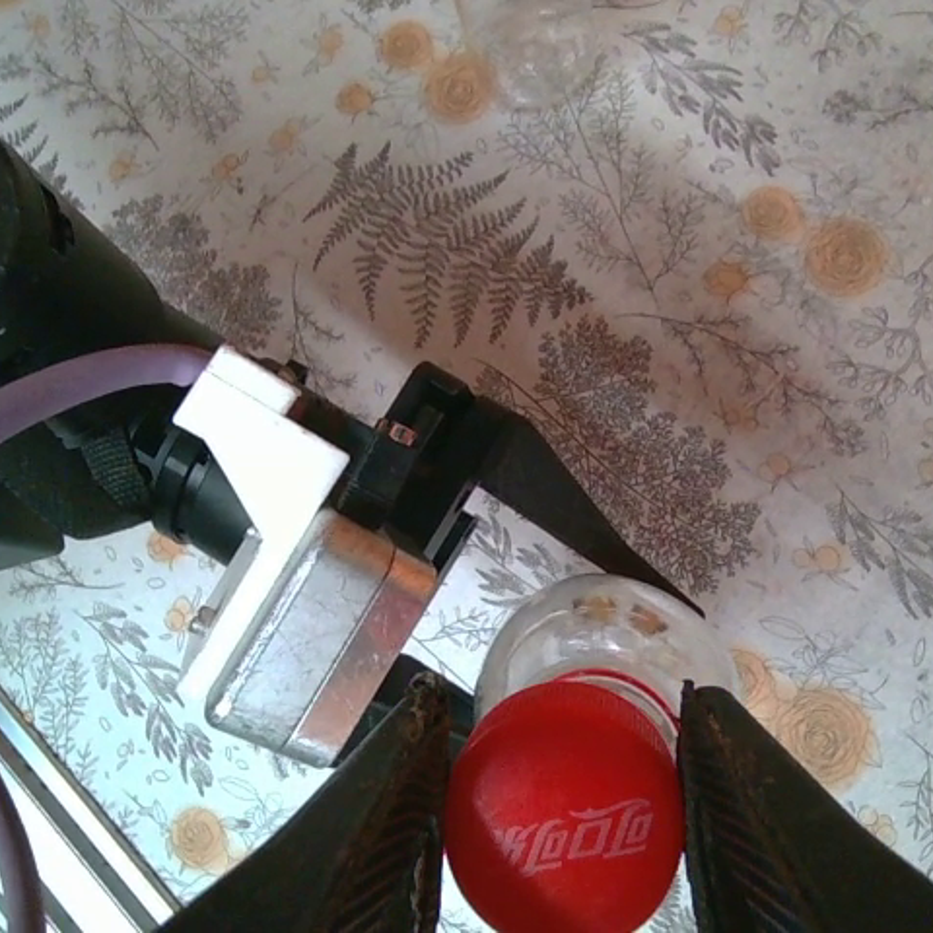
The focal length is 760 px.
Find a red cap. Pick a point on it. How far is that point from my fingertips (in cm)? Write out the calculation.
Where the fingertips would meet: at (564, 727), depth ≈ 9.6 cm
Red cap: at (566, 807), depth ≈ 8.5 cm
Forward = object depth - fingertip depth = 8.5 - 9.6 = -1.1 cm
Right of the fingertips ≈ 0.0 cm
Down from the fingertips ≈ 0.6 cm
Straight-line distance = √(forward² + right² + down²) = √((-1.1)² + 0.0² + 0.6²) = 1.3 cm
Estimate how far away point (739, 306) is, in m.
0.360
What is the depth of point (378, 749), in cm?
7.5
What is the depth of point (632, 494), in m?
0.354
